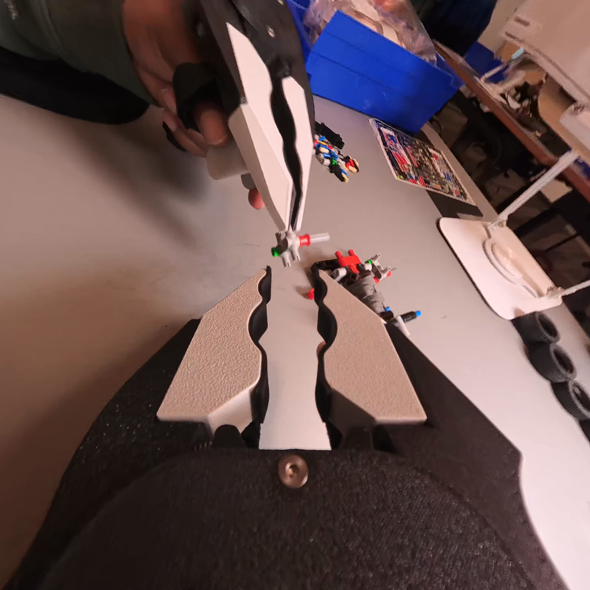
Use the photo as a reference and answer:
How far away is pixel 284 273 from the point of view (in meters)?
0.22

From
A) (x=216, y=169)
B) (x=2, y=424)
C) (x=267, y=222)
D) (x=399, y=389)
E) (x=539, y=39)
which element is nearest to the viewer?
(x=399, y=389)

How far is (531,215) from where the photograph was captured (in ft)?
8.18

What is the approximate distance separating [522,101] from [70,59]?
95.17 inches

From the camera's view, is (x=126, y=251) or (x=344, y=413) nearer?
(x=344, y=413)

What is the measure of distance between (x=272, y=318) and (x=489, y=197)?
2516 millimetres

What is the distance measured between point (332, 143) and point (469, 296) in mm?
281

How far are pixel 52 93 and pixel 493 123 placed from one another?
6.795 ft

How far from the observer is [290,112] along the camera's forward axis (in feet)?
0.51

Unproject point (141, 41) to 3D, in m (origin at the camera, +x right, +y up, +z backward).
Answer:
(-0.097, 0.159, -0.158)

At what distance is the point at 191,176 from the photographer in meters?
0.23

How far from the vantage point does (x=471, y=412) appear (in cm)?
6.4

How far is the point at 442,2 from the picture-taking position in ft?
9.59

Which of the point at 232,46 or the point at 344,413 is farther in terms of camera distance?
the point at 232,46

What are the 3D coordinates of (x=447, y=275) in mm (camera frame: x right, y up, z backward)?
(195, 25, -324)

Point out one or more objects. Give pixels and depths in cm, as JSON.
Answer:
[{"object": "table", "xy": [182, 257], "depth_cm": 19.0}, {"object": "blue bin", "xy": [378, 72], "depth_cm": 40.9}, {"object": "printed sheet", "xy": [420, 163], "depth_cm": 47.0}]

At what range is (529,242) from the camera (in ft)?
5.65

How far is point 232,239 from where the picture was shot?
0.22 metres
